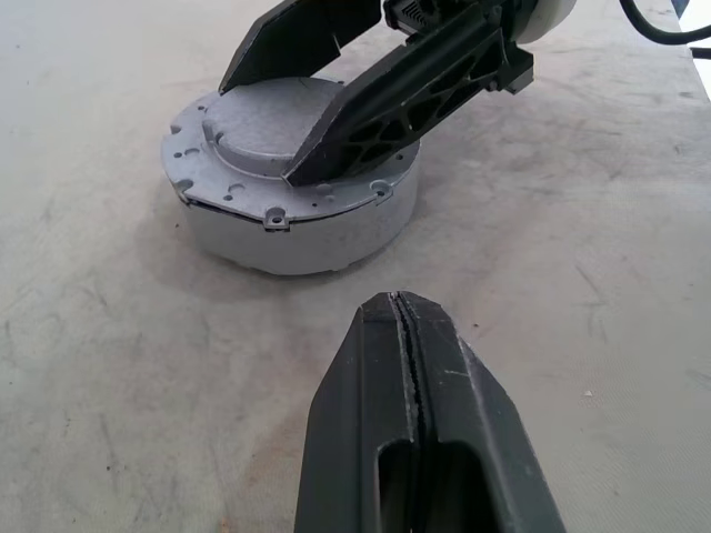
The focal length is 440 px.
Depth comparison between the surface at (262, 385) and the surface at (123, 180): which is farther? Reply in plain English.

the surface at (123, 180)

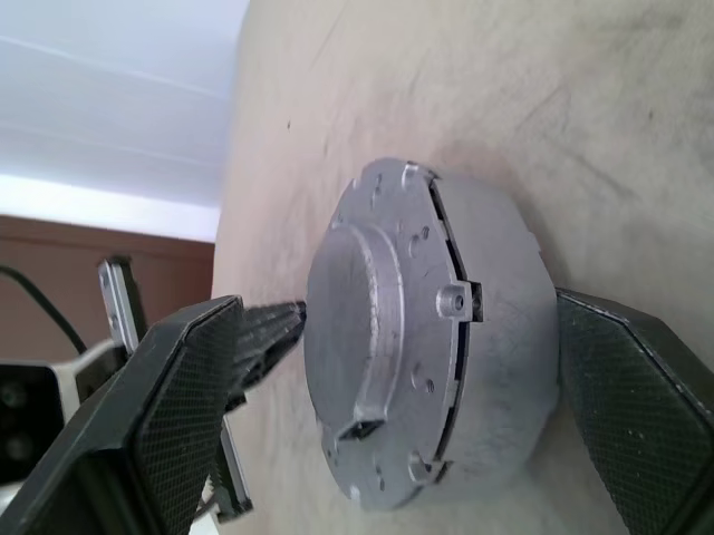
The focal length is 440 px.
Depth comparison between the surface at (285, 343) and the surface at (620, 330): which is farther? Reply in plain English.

the surface at (285, 343)

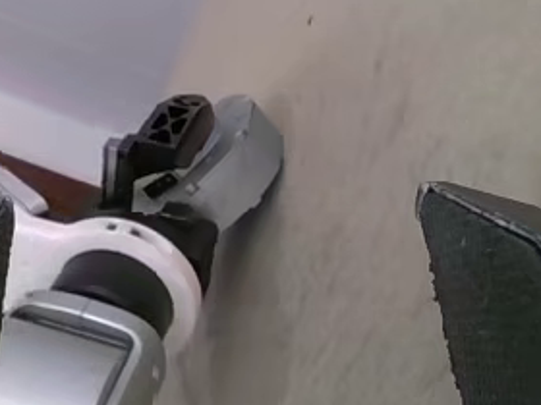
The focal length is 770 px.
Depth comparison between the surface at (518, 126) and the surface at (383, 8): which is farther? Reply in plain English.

the surface at (383, 8)

